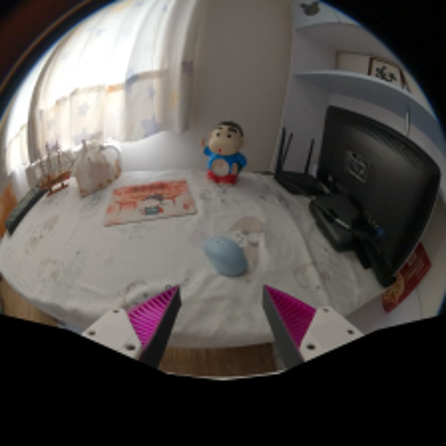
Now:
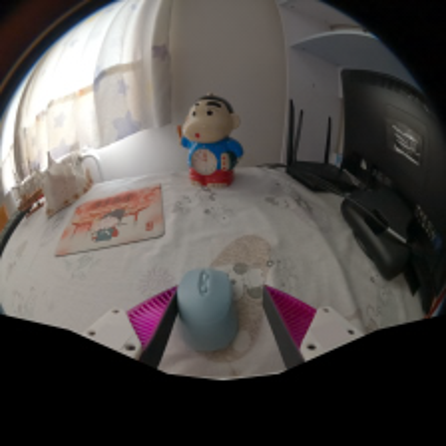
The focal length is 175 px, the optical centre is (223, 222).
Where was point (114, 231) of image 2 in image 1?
[159, 209]
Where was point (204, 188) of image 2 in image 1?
[217, 184]
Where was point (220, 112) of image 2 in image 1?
[235, 136]
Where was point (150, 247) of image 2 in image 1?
[190, 219]
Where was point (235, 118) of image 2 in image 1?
[244, 140]
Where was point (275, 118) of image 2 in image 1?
[270, 133]
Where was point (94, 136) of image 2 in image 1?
[120, 130]
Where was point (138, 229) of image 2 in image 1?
[178, 208]
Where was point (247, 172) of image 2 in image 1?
[247, 176]
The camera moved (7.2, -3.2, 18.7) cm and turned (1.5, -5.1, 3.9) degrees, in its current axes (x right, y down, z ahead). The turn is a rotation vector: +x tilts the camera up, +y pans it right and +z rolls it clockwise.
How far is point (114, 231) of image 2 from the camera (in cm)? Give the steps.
Match in image 1: (159, 209)
Lens distortion: too large to triangulate
Depth by eye ≈ 28.2 cm
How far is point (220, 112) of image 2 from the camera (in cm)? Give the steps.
Match in image 1: (235, 136)
Lens distortion: too large to triangulate
Depth by eye ≈ 30.2 cm
